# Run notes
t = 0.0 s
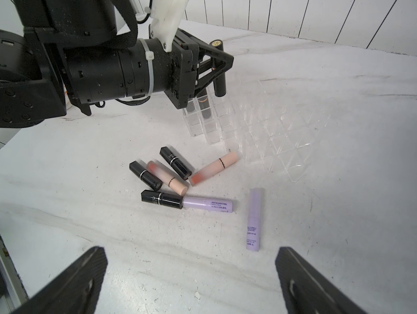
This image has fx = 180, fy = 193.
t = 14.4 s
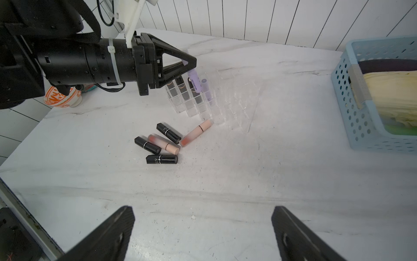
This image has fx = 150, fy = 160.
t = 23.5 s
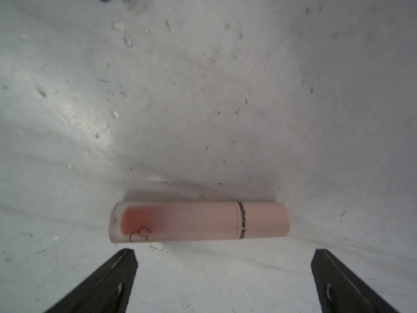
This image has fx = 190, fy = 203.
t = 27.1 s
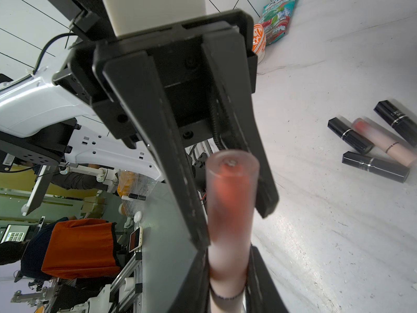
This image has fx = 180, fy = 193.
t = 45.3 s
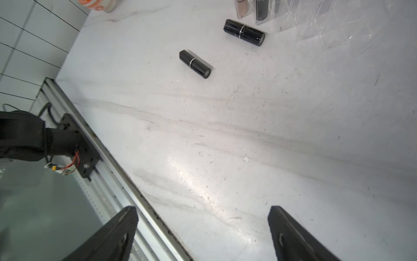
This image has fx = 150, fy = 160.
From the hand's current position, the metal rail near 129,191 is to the left.
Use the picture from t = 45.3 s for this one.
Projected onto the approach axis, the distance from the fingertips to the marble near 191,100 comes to 9 inches.
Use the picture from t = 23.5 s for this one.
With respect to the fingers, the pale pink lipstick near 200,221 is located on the left.
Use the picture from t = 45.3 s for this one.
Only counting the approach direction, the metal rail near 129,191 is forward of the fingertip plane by 7 inches.
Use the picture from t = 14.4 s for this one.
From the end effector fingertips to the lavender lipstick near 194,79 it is 11 inches.
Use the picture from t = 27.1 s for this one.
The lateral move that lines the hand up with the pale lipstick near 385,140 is 9 inches to the right.
